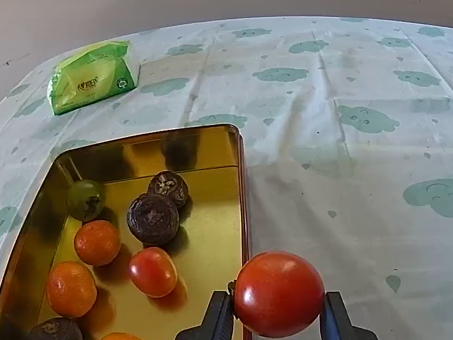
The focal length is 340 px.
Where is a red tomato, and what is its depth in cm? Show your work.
Pixel: (277, 292)
Edge pixels: (234, 294), (324, 294)
Size in pixels = 324 − 234 = 90 px
Real size ≈ 3.1 cm
Depth = focal length × real size ÷ size in pixels = 340 × 3.1 ÷ 90 = 11.7 cm
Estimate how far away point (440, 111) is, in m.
0.355
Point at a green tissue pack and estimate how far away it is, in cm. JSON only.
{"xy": [95, 74], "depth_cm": 38.7}
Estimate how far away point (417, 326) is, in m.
0.200
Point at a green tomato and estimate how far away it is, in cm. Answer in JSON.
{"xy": [86, 205], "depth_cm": 24.9}
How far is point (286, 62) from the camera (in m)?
0.440
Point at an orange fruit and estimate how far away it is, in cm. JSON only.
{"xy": [70, 289], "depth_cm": 19.5}
